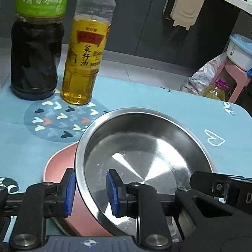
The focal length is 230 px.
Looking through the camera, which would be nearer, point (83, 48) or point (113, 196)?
point (113, 196)

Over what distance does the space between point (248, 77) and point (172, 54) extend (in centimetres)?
68.1

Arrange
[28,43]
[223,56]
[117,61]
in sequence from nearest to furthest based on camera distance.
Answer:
[28,43] < [223,56] < [117,61]

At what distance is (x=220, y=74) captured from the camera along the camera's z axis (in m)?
1.24

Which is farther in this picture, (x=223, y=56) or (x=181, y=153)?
(x=223, y=56)

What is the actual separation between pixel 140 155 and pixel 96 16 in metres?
0.19

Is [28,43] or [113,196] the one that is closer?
[113,196]

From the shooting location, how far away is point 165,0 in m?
1.29

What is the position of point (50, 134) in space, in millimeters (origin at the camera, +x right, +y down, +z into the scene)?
(-103, 11, 298)

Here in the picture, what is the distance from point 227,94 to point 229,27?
0.69 m

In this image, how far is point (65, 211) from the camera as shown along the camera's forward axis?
0.321 ft

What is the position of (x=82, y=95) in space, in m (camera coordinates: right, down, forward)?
(-0.068, -0.048, 0.352)

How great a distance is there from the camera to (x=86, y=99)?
361 mm

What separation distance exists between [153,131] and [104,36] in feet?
0.53

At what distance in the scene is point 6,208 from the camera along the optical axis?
0.08 meters

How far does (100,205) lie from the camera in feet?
0.51

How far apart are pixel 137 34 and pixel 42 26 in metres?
1.30

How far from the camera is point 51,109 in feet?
1.09

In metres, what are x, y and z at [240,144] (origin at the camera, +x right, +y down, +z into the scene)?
(0.240, 0.038, 0.428)

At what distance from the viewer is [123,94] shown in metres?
0.42

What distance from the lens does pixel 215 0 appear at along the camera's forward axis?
52.40 inches

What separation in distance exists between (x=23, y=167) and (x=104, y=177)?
12.7 cm

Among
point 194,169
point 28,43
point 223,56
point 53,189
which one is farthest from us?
point 223,56
